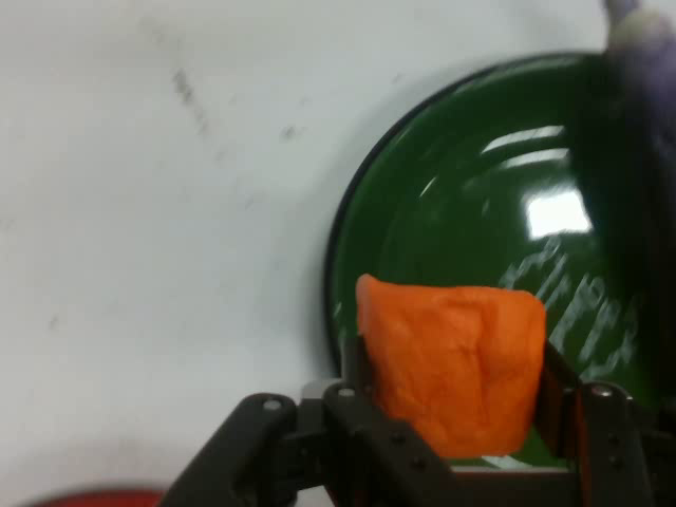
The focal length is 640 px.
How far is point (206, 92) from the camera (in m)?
0.333
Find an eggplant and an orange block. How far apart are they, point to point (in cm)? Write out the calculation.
Eggplant: at (658, 90), depth: about 26.0 cm
Orange block: at (454, 364), depth: about 15.5 cm
Gap in the image plane: about 13.7 cm
Depth gap = 26.0 - 15.5 = 10.5 cm
Total distance = sqrt(gap in the image plane^2 + depth gap^2) = sqrt(13.7^2 + 10.5^2) = 17.3 cm
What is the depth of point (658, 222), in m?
0.273
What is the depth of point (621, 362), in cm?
29.0
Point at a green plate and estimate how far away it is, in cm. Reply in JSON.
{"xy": [444, 202], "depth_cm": 30.4}
